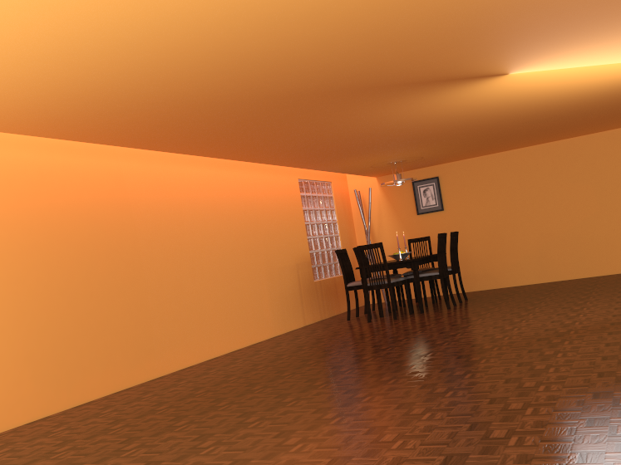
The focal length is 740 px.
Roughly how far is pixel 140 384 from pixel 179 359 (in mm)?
566

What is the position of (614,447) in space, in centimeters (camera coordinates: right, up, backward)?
(96, -68, -235)

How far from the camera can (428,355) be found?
4.80 m

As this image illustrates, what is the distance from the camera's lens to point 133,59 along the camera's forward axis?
320 cm

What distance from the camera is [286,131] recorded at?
18.2 feet

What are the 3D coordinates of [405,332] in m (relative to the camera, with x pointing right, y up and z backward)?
(0.80, -0.85, -6.28)

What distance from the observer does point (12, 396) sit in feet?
14.4

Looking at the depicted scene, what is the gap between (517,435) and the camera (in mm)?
2642

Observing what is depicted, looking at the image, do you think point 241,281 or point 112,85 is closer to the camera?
point 112,85

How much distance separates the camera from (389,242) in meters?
10.1

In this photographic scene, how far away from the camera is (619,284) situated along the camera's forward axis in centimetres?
767

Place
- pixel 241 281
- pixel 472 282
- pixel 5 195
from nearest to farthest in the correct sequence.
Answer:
pixel 5 195, pixel 241 281, pixel 472 282

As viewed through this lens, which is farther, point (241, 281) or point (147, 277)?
point (241, 281)

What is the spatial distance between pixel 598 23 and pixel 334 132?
242 centimetres

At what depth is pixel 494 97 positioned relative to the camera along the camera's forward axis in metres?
5.57

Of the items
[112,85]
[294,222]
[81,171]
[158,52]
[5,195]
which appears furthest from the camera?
[294,222]

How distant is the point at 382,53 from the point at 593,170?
6.11m

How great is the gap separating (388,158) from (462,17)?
4.82 metres

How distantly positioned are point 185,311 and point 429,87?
281 cm

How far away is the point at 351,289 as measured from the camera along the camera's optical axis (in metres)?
8.21

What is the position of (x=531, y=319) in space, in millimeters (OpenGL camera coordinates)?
(1743, -688, -5898)

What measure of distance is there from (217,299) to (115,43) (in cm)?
401
